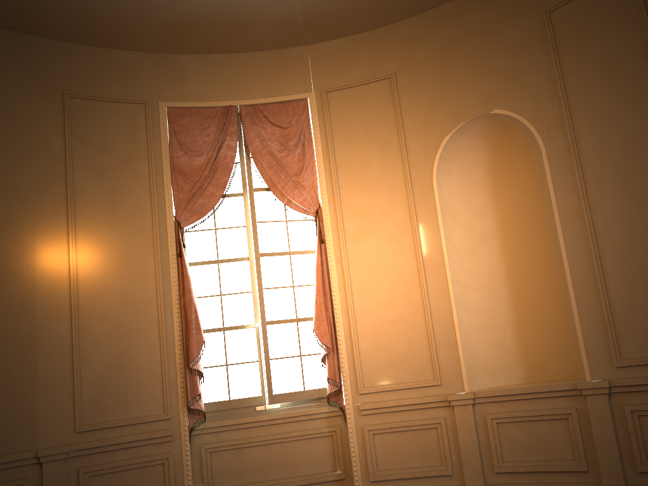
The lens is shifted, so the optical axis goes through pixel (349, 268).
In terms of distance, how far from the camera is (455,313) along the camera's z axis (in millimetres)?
4641

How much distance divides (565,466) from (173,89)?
180 inches

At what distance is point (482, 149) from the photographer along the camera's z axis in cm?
503

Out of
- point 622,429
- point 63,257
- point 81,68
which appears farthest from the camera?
point 81,68

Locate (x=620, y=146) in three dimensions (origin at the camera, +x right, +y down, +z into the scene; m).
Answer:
(1.93, -0.87, 4.01)

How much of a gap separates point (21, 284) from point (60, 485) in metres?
1.53

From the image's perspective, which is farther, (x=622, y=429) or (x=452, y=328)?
(x=452, y=328)

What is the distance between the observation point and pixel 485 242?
5.00 meters

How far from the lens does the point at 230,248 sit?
5.19 m

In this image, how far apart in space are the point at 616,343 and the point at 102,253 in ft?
13.2

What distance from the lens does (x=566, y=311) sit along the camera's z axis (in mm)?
4504

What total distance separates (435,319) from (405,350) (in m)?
0.36

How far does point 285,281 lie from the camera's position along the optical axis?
5.11 meters

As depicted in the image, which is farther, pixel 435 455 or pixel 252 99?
pixel 252 99

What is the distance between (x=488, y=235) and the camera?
5013 mm

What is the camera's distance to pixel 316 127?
5.20 meters

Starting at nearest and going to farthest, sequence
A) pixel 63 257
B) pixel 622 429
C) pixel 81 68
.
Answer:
pixel 622 429, pixel 63 257, pixel 81 68

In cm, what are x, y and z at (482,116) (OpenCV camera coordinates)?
(112, -129, 475)

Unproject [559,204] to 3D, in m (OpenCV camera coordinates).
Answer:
(1.61, -0.49, 4.30)

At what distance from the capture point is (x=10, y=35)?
15.2ft

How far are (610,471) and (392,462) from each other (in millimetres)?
1648

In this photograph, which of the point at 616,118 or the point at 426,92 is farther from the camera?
the point at 426,92

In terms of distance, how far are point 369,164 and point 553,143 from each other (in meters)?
1.57
